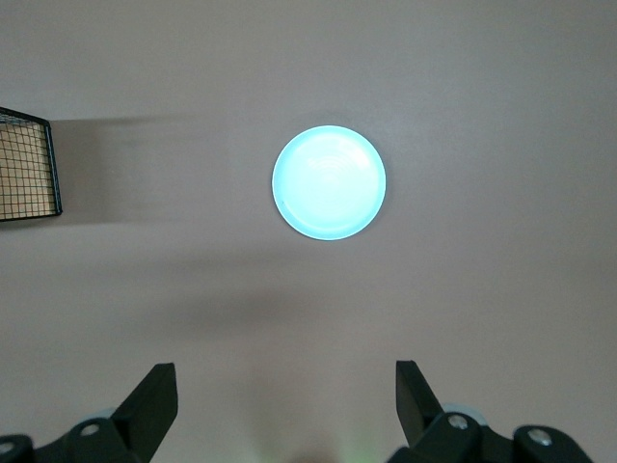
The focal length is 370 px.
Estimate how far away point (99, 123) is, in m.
0.613
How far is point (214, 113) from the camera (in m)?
0.611
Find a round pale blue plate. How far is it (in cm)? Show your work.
Pixel: (329, 176)
Endpoints: (328, 125), (328, 239)
Apparent size = 239 - 125 = 114 px
Physical size ≈ 18.8 cm
Depth = focal length · physical size / apparent size = 370 · 18.8 / 114 = 61.0 cm
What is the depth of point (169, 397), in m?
0.143
